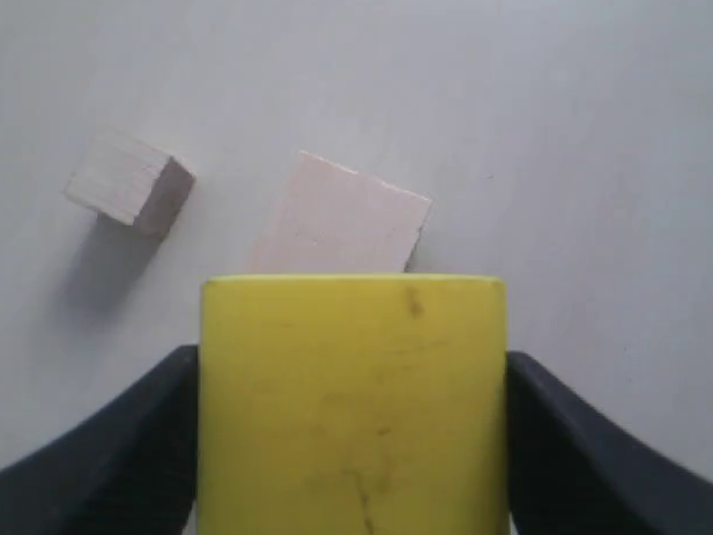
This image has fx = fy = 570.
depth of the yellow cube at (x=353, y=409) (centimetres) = 8.7
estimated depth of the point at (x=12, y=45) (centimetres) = 40.5
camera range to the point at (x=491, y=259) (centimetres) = 37.2
